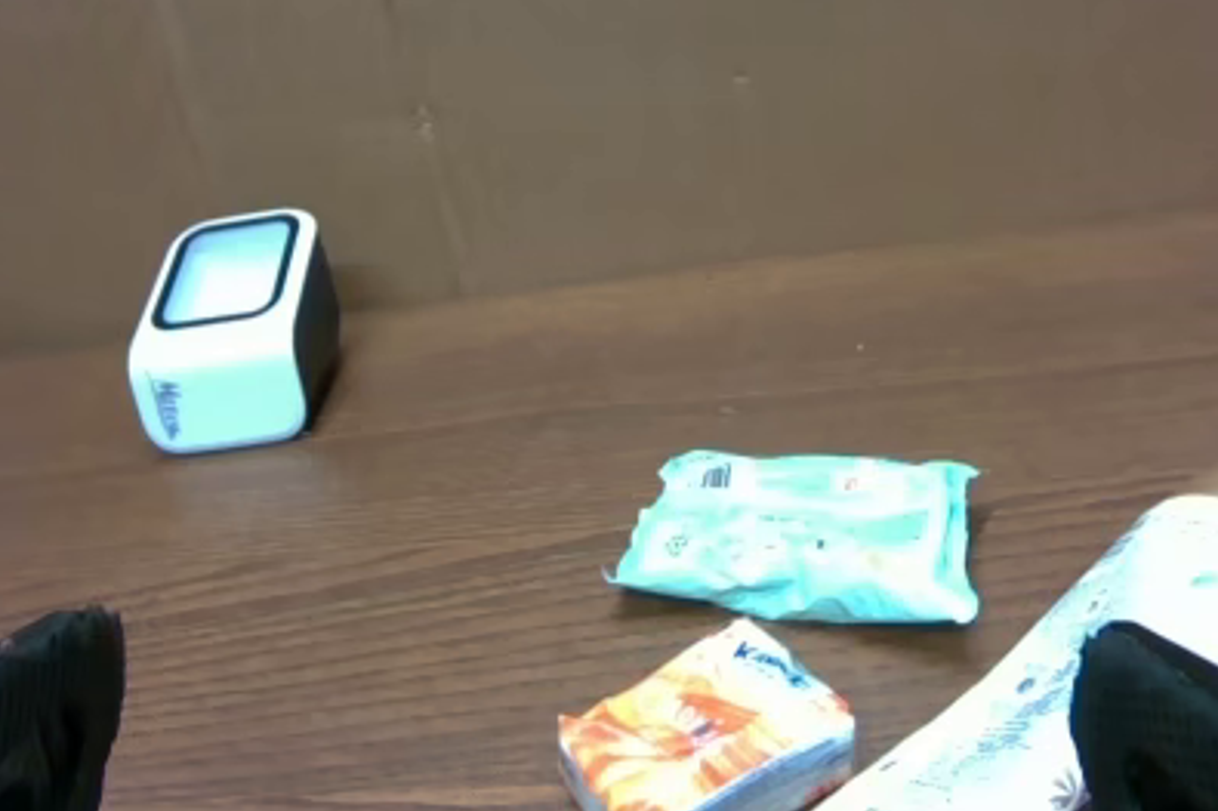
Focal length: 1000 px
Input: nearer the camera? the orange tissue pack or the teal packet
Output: I'd say the orange tissue pack.
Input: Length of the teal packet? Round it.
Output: Approximately 5 in.
